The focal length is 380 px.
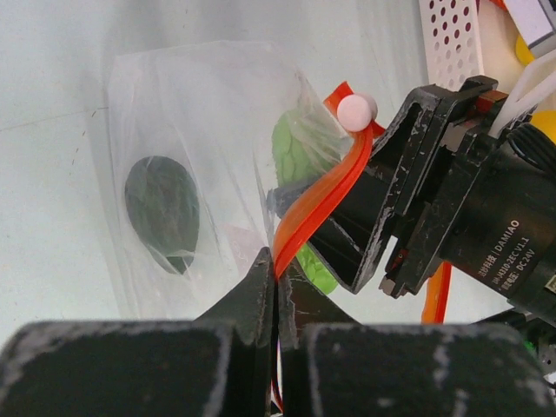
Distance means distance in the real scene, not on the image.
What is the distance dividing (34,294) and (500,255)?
1.132 feet

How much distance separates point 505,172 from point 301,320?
12.1 centimetres

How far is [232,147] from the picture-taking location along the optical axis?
361 mm

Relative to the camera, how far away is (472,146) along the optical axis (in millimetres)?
136

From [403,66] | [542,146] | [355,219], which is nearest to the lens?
[542,146]

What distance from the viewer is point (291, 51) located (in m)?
0.377

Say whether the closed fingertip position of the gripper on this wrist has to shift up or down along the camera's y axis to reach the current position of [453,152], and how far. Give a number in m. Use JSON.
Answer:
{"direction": "up", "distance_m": 0.041}

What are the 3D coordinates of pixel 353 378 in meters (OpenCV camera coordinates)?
(0.006, 0.014, 0.031)

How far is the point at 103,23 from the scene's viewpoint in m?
0.328

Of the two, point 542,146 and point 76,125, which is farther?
point 76,125

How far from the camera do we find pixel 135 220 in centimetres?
33.8

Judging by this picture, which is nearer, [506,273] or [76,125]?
[506,273]

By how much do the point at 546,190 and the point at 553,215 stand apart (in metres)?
0.010

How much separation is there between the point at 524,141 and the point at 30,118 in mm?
352

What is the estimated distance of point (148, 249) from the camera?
0.342 m

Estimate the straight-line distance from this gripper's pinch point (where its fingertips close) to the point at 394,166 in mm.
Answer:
65

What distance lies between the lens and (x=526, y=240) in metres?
0.146

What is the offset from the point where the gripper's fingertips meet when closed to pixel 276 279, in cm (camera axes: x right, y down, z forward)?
(-0.1, 0.2, -3.9)

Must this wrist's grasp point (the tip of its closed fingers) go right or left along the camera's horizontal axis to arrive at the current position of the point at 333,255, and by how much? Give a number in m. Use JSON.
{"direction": "right", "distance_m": 0.029}

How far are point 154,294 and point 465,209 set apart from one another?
0.280 m

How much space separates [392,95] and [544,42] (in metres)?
0.293

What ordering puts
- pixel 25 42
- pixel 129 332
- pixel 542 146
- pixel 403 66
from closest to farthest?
pixel 129 332 → pixel 542 146 → pixel 25 42 → pixel 403 66

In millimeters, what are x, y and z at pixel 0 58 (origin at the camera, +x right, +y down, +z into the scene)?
(-228, -123, 307)

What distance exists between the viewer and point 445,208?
149 mm

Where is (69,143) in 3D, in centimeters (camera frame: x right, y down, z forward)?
(-18.0, -5.6, 32.2)

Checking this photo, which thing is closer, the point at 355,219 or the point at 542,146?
the point at 542,146

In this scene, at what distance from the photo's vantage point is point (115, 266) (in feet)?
1.097
